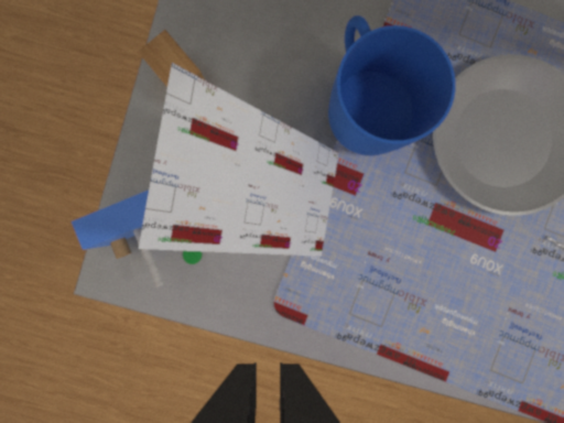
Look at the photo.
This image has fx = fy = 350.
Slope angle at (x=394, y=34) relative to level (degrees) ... 89°
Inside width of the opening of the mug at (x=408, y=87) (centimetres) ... 9 centimeters
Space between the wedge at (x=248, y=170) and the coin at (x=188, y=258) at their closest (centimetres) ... 1 centimeter
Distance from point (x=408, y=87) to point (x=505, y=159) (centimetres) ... 13 centimeters
